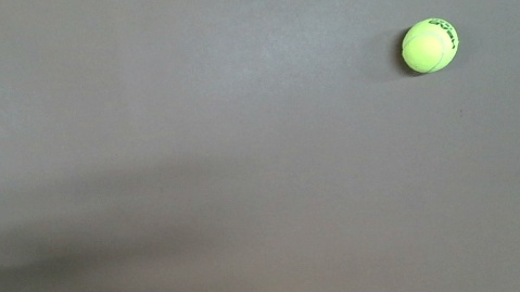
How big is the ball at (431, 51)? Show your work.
Actual size: about 6.3 cm
Endpoints: (422, 22), (437, 69)
Apparent size = sqrt((437 - 422)^2 + (69 - 22)^2) = 49 px
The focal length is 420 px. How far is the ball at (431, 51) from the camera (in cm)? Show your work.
Depth = focal length * actual size / apparent size = 420 * 6.3 / 49 = 54.0 cm
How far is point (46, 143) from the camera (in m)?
0.607
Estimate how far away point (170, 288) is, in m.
0.665
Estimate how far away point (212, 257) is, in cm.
65.2
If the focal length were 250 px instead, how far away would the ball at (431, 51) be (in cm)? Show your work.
Depth = focal length * actual size / apparent size = 250 * 6.3 / 49 = 32.1 cm
